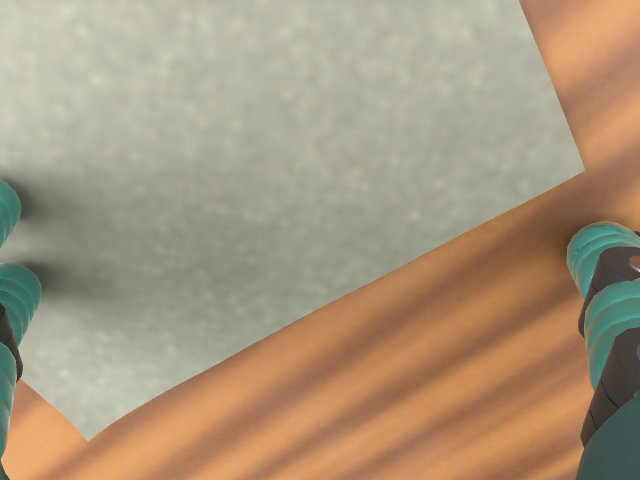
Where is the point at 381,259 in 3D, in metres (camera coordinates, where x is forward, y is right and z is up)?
(0.134, 0.016, -0.005)

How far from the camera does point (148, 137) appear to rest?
118 millimetres

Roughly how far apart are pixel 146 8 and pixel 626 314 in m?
0.110

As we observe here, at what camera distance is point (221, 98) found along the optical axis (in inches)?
4.52

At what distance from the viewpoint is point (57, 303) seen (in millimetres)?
137

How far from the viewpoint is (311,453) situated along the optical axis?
0.170 m

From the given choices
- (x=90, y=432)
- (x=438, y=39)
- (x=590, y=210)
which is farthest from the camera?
(x=90, y=432)

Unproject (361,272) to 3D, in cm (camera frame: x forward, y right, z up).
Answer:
(13.6, 1.1, -0.9)

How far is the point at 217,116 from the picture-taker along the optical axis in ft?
0.382

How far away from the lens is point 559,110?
0.119 m

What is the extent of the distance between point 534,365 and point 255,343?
8.4 cm

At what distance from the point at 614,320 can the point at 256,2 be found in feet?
0.305

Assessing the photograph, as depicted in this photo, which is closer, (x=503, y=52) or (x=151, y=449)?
(x=503, y=52)

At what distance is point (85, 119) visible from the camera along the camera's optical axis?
0.115 metres

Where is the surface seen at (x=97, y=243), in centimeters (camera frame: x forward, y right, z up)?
(13.0, -5.6, -0.1)

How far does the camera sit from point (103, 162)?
12.0 centimetres

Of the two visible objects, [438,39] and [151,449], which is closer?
[438,39]

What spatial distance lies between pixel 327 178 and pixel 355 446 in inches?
3.72

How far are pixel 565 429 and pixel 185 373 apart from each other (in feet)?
0.406

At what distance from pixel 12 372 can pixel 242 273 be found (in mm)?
56

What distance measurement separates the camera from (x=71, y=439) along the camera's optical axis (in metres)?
0.162

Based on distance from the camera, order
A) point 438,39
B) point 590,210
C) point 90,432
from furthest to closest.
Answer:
point 90,432 → point 590,210 → point 438,39

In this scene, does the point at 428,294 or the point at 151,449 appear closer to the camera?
the point at 428,294
